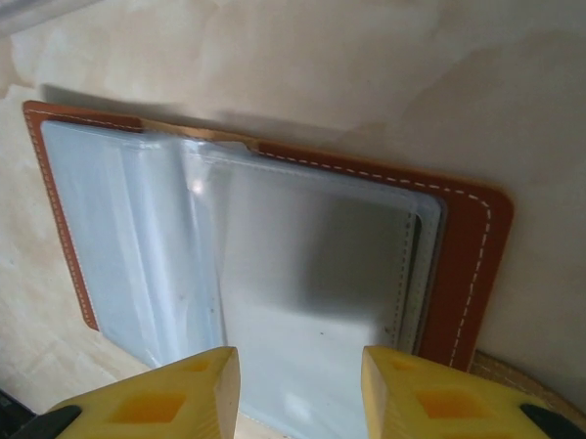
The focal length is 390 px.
(1) camera to the spot at (278,238) distance pls
Roughly is fine.
Solution: 4 inches
(2) In terms of depth, which comes first from the camera: the spot at (145,65) or the spot at (11,324)?
Solution: the spot at (145,65)
(3) Depth of the spot at (316,112) from the viewer? Roughly is fine.
Solution: 3 inches
(4) How far apart, point to point, are the spot at (156,73) and the spot at (316,112)? Roughly is fine.
Solution: 2 inches
(5) Is the spot at (561,360) in front of the spot at (156,73), as seen from the camera?
Solution: yes
(6) What is the depth value of the spot at (56,332)? Roughly is fine.
Solution: 9 inches
